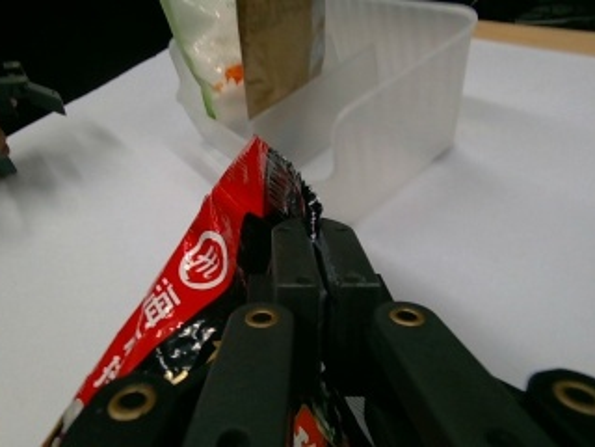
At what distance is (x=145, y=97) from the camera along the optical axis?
0.509m

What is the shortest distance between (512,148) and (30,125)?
0.585 meters

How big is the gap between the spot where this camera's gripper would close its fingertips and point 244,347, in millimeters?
54

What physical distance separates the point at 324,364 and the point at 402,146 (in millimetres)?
201

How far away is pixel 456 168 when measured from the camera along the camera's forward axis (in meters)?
0.290

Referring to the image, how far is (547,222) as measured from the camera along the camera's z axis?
24.3 cm

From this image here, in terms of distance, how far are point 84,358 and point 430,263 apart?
226 millimetres

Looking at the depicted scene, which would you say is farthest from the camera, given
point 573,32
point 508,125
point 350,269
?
point 573,32

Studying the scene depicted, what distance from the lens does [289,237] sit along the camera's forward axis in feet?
0.330

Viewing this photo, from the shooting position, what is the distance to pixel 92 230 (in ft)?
1.138

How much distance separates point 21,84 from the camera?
0.395 metres

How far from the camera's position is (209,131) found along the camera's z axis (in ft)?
1.178

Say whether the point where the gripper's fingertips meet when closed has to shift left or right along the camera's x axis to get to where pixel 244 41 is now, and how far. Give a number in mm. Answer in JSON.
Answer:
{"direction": "left", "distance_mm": 36}

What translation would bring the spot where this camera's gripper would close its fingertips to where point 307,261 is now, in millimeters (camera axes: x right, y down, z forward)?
(-1, 2, -26)

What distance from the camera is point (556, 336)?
199 millimetres

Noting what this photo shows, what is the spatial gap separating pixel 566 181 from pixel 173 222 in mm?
278

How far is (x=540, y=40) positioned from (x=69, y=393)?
50.3 cm

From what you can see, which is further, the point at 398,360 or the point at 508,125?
the point at 508,125

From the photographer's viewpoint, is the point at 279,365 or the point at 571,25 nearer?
the point at 279,365

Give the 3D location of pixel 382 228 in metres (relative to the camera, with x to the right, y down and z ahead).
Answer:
(0.055, 0.003, 0.269)

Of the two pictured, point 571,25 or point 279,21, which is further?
point 571,25

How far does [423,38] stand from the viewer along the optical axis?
0.927 feet

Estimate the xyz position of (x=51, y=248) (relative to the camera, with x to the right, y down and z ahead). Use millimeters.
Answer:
(-217, 22, 343)

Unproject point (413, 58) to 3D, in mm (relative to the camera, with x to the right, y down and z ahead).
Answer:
(85, -120, 299)

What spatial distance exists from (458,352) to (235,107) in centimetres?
29.9

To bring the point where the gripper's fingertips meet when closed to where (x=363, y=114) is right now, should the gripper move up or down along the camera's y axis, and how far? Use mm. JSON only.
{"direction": "up", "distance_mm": 64}

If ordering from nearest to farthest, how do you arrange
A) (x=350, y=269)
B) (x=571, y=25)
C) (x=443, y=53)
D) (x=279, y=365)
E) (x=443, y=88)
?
(x=279, y=365)
(x=350, y=269)
(x=443, y=53)
(x=443, y=88)
(x=571, y=25)
